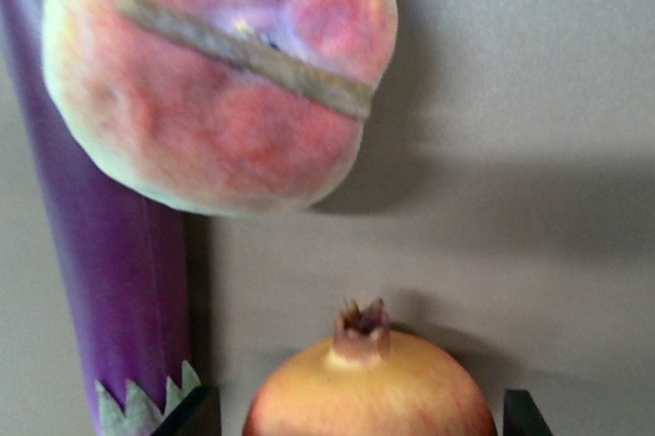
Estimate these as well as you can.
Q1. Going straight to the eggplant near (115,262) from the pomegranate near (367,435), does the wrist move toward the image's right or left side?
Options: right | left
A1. left

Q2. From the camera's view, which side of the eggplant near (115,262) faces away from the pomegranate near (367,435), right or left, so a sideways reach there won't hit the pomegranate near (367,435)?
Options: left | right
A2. left

